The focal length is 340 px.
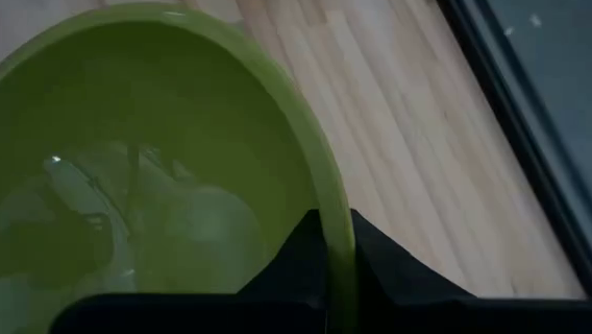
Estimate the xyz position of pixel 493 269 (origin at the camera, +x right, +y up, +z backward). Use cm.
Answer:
(21.9, -11.4, -37.2)

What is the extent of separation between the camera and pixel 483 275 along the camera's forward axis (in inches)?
14.53

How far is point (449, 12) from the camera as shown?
433mm

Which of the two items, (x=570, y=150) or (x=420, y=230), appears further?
(x=570, y=150)

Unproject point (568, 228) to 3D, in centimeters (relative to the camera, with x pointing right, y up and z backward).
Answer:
(32.1, -7.2, -39.4)

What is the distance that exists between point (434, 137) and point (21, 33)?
459mm

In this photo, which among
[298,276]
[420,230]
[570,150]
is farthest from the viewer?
[570,150]

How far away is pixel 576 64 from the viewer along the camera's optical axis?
45.1 centimetres

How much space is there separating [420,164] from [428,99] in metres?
0.082

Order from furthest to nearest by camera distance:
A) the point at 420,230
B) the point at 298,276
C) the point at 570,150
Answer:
the point at 570,150
the point at 420,230
the point at 298,276

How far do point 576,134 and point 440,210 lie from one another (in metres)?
0.225

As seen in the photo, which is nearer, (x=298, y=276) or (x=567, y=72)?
(x=298, y=276)

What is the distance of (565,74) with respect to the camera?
44.5 cm

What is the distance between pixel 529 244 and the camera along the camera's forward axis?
1.263ft

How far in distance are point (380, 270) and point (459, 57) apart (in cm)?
43.1

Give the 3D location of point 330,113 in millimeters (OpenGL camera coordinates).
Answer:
(39, 60, -379)

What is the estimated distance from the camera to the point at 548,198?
395 mm

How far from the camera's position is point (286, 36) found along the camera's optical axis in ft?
1.282

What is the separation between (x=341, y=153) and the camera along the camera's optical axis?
0.371 m

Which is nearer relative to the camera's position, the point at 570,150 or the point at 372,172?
the point at 372,172

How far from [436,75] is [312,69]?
0.508 feet

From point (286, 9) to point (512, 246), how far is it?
0.379 metres

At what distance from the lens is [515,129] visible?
1.346ft
